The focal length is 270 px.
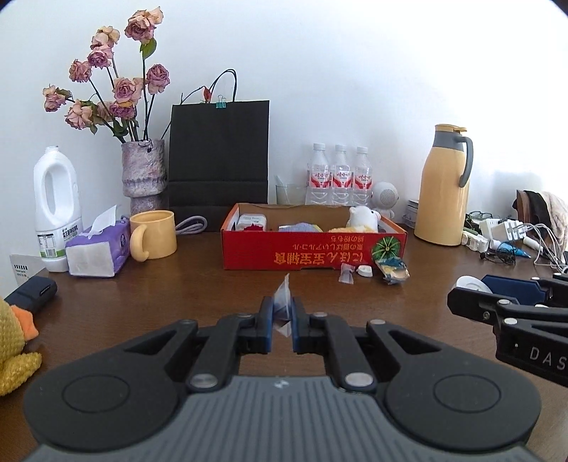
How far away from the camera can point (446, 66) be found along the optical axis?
0.652 metres

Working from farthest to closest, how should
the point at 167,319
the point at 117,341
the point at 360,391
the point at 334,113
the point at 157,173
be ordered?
the point at 334,113, the point at 157,173, the point at 167,319, the point at 117,341, the point at 360,391

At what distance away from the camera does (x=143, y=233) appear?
1.431 ft

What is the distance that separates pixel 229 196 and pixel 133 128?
0.316 meters

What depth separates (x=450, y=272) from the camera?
453 millimetres

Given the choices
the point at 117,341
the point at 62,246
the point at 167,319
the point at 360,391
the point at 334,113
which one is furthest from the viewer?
the point at 334,113

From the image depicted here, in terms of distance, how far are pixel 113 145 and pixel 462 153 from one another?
3.305 feet

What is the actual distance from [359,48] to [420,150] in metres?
0.380

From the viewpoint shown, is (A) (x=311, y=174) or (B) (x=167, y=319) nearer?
(B) (x=167, y=319)

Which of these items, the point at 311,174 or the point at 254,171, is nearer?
the point at 254,171

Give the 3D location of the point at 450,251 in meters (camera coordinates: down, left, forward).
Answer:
(0.033, -0.417, 0.564)

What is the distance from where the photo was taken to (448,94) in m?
0.687

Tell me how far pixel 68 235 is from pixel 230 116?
456 millimetres

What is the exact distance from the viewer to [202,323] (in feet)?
1.000

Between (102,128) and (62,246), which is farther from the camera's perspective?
(102,128)

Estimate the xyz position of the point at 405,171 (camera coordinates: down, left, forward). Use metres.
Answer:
(-0.213, -0.392, 0.767)

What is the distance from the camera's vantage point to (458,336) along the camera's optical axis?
27.1cm

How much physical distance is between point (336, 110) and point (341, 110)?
0.054 ft

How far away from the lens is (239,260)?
1.464ft

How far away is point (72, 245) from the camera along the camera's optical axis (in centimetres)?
35.5

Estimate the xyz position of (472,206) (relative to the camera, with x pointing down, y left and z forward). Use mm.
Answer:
(-121, -722, 818)

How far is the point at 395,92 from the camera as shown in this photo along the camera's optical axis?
2.251 ft

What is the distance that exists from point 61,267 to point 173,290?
261 mm
